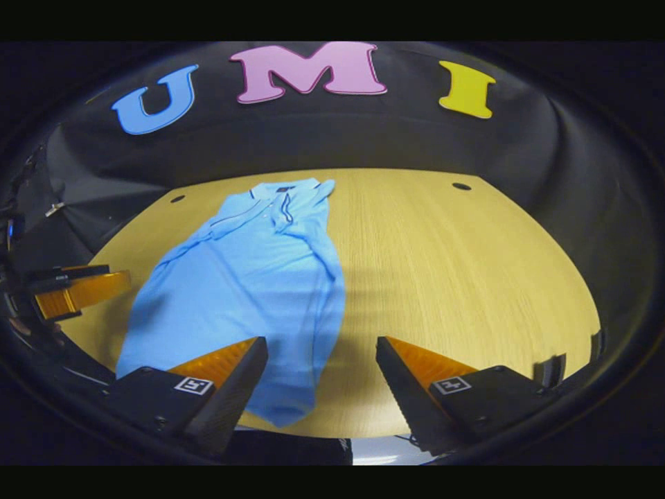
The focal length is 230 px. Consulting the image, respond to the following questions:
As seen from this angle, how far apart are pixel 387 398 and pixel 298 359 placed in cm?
10.0

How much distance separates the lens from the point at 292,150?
0.607 m

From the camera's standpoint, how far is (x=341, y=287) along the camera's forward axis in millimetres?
273

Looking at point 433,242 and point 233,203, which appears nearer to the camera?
point 433,242

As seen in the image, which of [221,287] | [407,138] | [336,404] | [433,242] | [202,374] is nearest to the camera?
[202,374]

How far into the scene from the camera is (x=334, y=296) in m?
0.263

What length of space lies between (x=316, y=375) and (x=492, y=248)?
0.366m

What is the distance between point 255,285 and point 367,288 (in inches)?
5.86

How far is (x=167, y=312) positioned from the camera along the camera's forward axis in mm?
231

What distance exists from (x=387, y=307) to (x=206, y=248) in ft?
1.042

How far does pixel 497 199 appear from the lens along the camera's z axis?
49.4 cm

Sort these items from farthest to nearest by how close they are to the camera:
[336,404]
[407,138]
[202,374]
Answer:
[407,138] → [336,404] → [202,374]

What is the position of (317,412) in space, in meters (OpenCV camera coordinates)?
(-0.011, 0.166, 0.147)

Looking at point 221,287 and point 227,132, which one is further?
point 227,132

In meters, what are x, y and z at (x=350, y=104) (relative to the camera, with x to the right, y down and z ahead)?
(0.054, -0.447, 0.481)

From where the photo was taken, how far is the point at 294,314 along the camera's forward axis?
0.244 m

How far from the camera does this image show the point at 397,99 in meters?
0.456

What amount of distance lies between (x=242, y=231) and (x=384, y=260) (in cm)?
26.3

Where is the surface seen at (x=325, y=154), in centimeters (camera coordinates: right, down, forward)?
(-1.7, -33.1, 62.5)

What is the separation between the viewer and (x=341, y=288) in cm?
27.1

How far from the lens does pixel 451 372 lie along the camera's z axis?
8.2 centimetres

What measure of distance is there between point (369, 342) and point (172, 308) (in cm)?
26.3

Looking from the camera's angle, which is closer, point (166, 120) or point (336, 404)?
point (336, 404)
